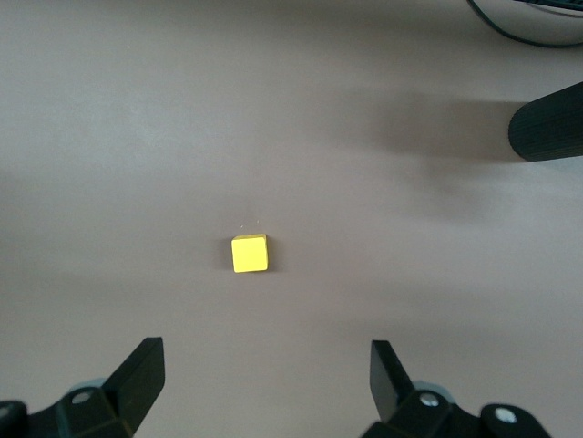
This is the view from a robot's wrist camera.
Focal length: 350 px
What's the z-distance of pixel 378,171 from the camera? Measure in m. Answer in a sentence. -> Pixel 378,171 appears at a camera distance of 0.568 metres.
What distance separates the block at pixel 250,254 from pixel 408,197? Measure in m. Answer in a sentence. -> A straight line from the block at pixel 250,254 to pixel 408,197 would be 0.270 metres long.
Pixel 139,262 — depth? Measure in m. Answer in a sentence. -> From the lens, pixel 139,262 is about 0.574 metres away.
In three-dimensional space, how far apart are pixel 139,262 and pixel 63,18? Measure in m. Answer in a sentence. -> Pixel 63,18 lies at a distance from pixel 139,262 of about 0.399 metres.
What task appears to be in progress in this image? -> The gripper appears to be positioned to pick up the yellow block.
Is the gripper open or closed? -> The gripper is open.
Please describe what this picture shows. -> The picture shows a small yellow block on a plain greyish surface, with two black gripper fingers at the bottom edge and a dark cylindrical object and a black cable at the right.
